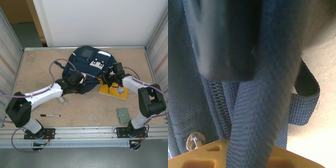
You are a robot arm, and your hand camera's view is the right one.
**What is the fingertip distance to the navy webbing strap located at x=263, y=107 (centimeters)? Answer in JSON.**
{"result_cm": 5.0}

